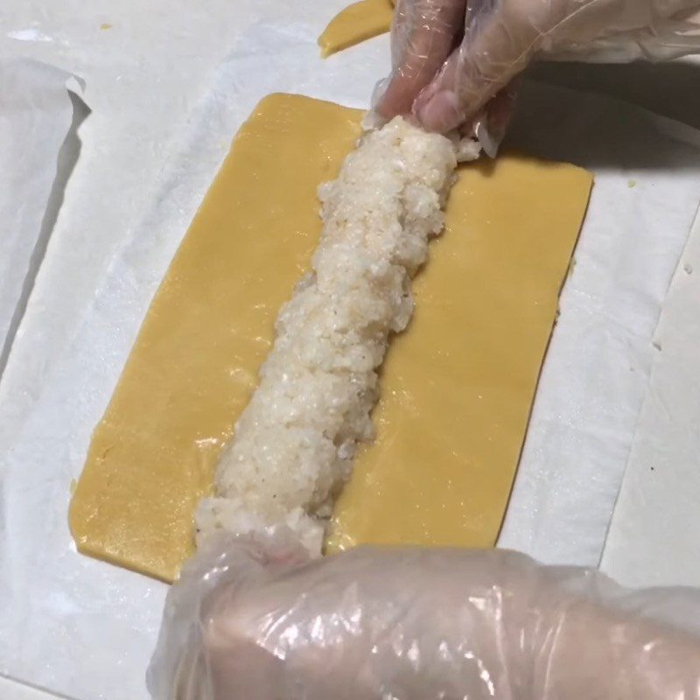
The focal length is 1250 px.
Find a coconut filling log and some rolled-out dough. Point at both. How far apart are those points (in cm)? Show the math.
Coconut filling log: pixel (336, 338), depth ≈ 46.5 cm
Rolled-out dough: pixel (420, 374), depth ≈ 48.3 cm
Offset across the image ≈ 3.5 cm
Depth offset = 48.3 - 46.5 = 1.8 cm
Straight-line distance = √(offset across the image² + depth offset²) = √(3.5² + 1.8²) = 3.9 cm
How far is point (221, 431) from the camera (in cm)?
47.4
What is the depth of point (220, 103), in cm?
55.8
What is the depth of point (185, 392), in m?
0.481
